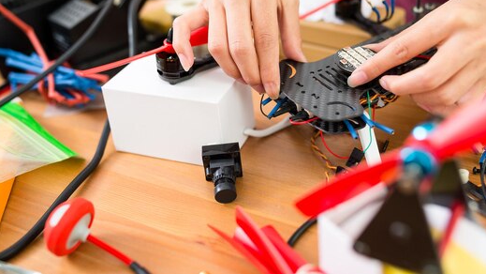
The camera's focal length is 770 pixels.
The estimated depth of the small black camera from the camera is 0.576m.
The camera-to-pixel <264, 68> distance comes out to 0.585m.
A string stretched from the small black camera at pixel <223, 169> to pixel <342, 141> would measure 0.105m.
